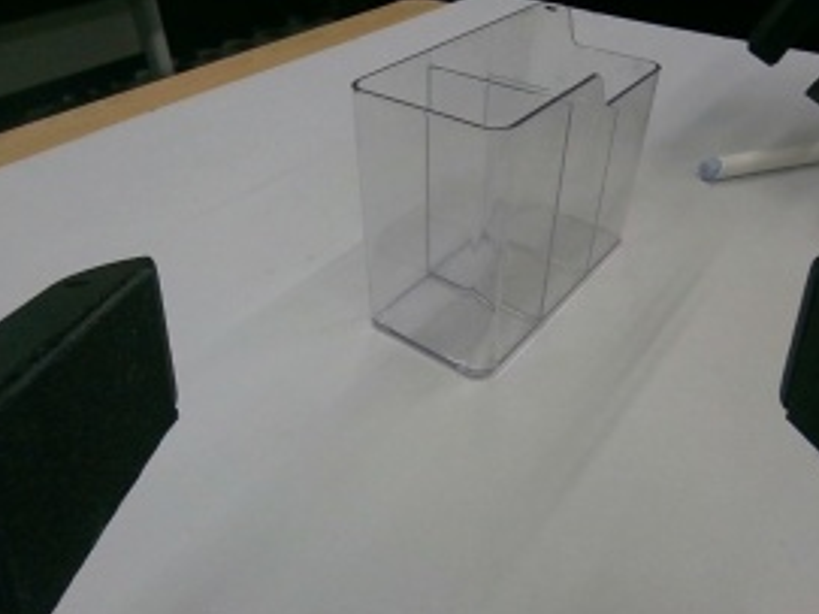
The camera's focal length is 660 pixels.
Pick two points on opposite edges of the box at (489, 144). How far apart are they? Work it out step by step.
True span ≈ 15.5 cm
Edge pixels: (441, 357), (522, 6)
Span in the image = √((522 − 441)² + (357 − 6)²) = 360 px
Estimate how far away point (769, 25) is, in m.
0.368
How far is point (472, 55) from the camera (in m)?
0.264
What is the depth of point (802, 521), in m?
0.203
